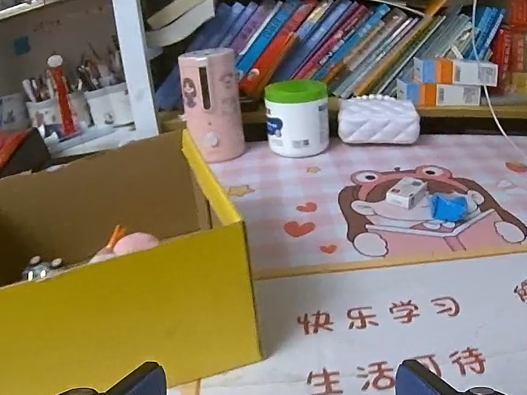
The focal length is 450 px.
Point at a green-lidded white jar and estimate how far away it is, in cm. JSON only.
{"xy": [296, 105], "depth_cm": 62.3}
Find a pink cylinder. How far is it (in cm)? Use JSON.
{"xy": [208, 72], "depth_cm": 59.8}
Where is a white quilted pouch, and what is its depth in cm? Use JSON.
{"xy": [366, 119], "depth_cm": 66.4}
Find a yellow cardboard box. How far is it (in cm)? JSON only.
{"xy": [175, 305], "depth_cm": 28.3}
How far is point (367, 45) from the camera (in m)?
0.741
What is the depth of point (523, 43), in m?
0.772
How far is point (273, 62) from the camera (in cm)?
75.2
